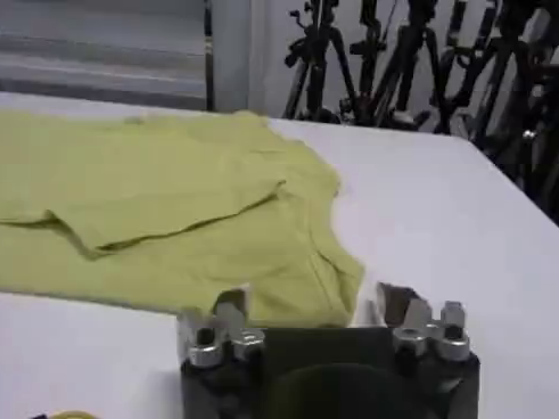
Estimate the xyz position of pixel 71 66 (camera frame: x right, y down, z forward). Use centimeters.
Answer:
(-56.5, -38.9, 107.4)

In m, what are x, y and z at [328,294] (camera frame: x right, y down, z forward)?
(0.031, 0.054, 0.236)

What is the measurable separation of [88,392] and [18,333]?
0.060m

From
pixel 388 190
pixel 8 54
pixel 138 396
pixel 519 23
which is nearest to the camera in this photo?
pixel 138 396

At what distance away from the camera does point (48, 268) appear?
0.251 m

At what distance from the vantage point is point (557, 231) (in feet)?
1.072

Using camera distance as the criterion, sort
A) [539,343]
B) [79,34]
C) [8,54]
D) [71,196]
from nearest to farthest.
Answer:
[539,343] < [71,196] < [8,54] < [79,34]

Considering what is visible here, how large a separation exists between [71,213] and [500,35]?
1.292m

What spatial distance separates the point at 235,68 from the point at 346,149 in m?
0.719

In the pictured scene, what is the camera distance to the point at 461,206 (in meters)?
0.359

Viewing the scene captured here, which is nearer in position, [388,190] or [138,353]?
[138,353]

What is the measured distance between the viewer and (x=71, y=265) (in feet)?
0.830

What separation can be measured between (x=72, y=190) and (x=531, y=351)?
36.6 centimetres

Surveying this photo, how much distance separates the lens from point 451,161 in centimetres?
46.2

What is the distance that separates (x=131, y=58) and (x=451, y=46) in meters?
0.978

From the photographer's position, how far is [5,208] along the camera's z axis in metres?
0.307

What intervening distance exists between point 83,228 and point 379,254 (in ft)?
0.723

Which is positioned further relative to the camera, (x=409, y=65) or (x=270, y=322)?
(x=409, y=65)

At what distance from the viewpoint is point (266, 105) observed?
1.496m

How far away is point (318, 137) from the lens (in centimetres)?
50.5

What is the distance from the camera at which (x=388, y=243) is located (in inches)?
11.73

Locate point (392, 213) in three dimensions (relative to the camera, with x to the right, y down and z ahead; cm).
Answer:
(10.4, 0.4, 34.0)

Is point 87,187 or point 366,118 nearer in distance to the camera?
point 87,187
